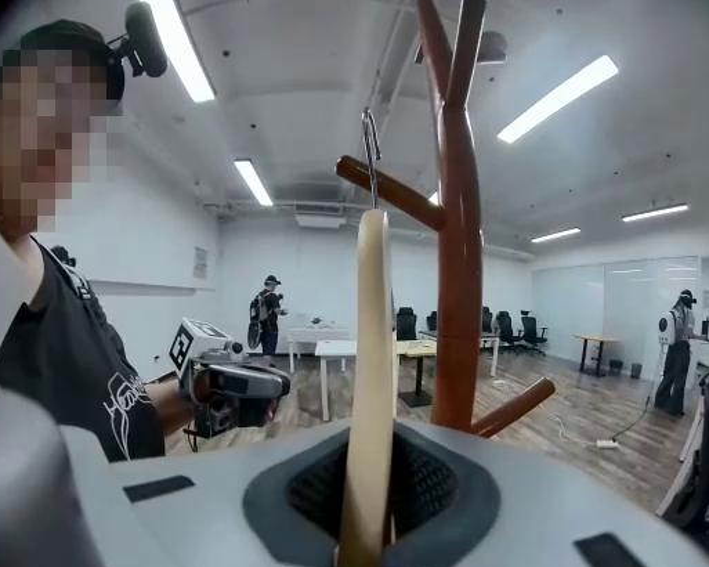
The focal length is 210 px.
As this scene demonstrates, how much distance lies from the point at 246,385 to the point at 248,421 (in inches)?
3.19

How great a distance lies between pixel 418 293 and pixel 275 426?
3897 millimetres

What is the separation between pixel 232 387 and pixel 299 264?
440.7 cm

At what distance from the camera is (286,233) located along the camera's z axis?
4.511 metres

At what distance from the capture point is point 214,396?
0.743ft

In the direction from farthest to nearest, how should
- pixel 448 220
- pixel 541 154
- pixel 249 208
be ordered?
pixel 249 208 > pixel 541 154 > pixel 448 220

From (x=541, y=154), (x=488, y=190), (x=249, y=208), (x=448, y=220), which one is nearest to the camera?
(x=448, y=220)

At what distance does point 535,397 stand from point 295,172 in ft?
13.358

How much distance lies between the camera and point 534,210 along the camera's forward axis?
388.3 cm

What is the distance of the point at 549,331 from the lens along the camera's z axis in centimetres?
397.6

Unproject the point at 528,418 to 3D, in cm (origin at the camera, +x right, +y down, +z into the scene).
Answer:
(191.6, 145.9, 154.3)

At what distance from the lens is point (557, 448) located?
0.962 m

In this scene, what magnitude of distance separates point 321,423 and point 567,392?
348.9 centimetres

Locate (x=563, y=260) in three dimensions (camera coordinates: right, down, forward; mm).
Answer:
(5224, -774, 3833)

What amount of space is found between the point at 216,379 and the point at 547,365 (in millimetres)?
5397

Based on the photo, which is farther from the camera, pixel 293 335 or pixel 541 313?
pixel 541 313

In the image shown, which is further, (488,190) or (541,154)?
(488,190)

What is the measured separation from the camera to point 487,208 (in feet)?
13.996

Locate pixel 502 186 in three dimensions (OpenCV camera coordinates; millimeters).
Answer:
(2791, -1999, 3356)

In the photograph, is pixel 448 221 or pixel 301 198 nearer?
pixel 448 221

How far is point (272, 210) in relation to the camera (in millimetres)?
4520

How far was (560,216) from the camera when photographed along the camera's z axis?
3.706 metres

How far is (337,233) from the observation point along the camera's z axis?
4.607 metres
